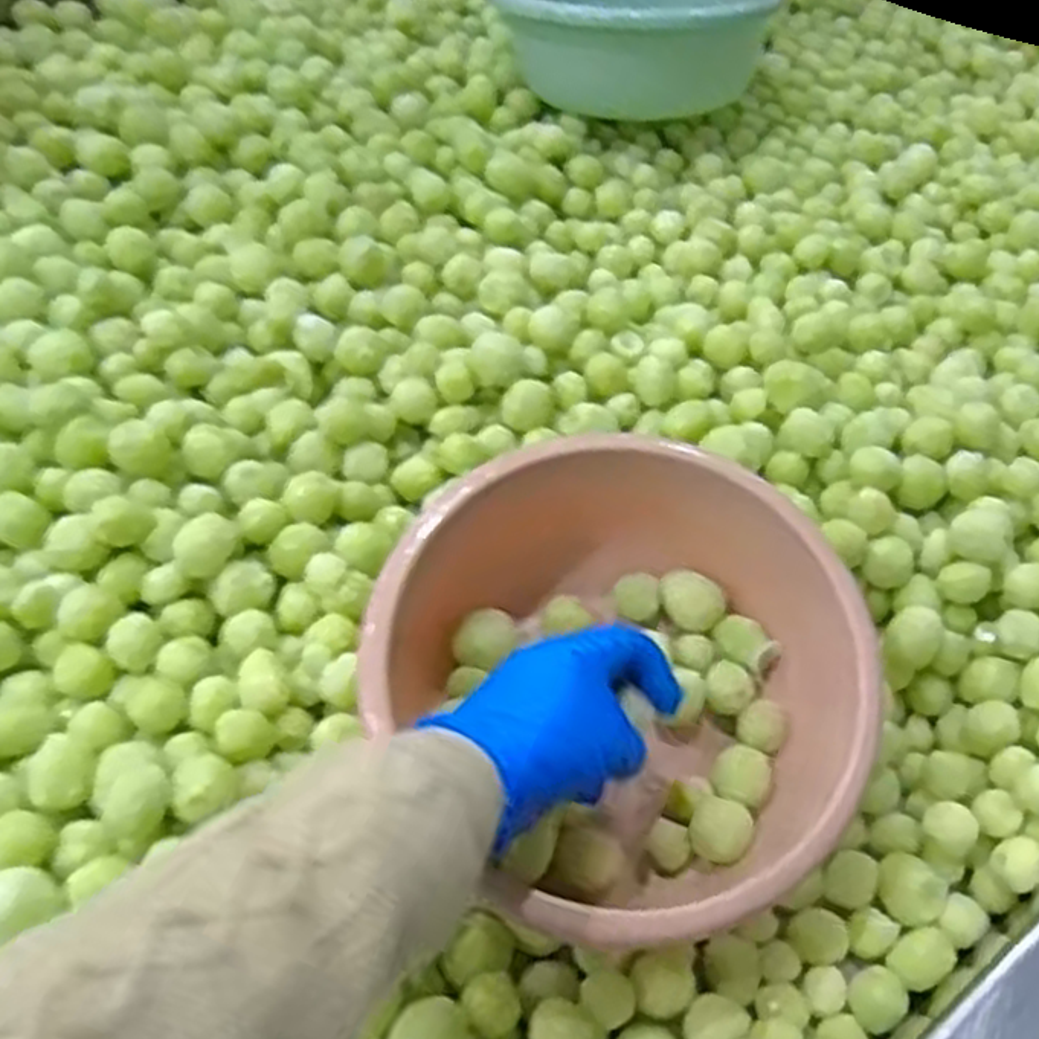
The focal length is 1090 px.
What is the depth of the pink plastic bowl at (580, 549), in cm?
53.8
